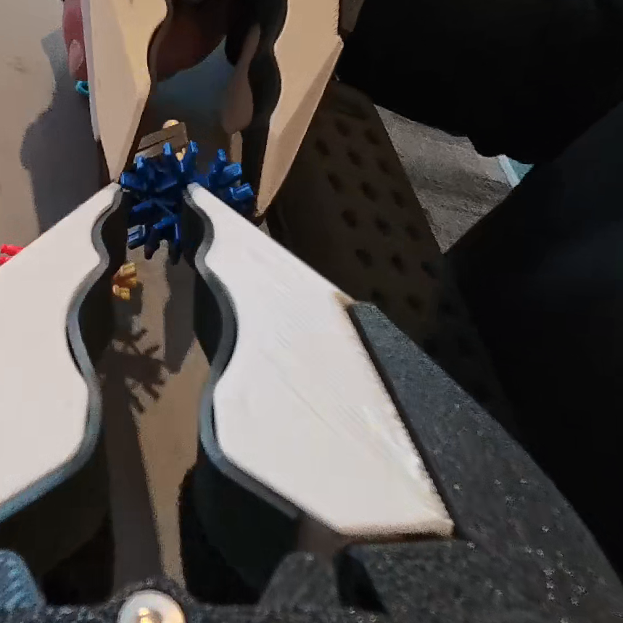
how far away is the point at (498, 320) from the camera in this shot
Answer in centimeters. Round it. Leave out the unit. 33
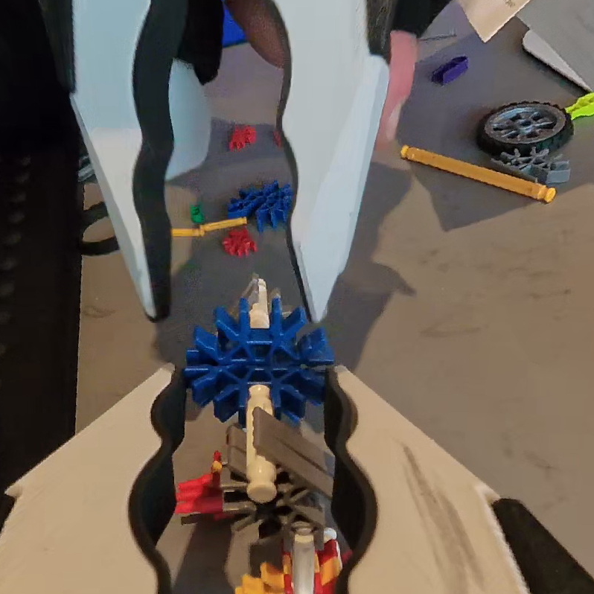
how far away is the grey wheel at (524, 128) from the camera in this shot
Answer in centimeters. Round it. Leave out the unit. 34
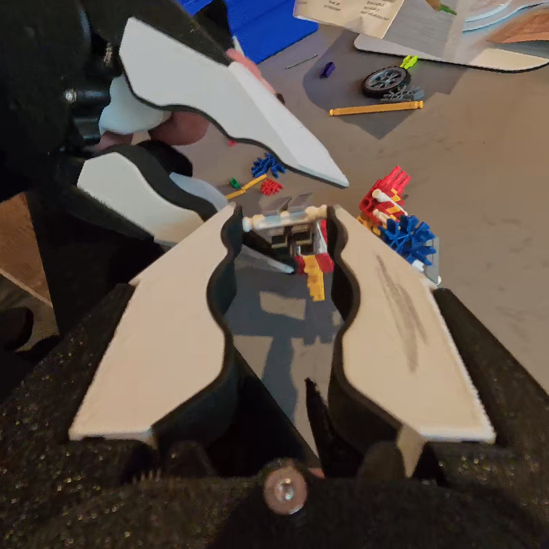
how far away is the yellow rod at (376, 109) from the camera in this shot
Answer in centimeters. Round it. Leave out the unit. 33
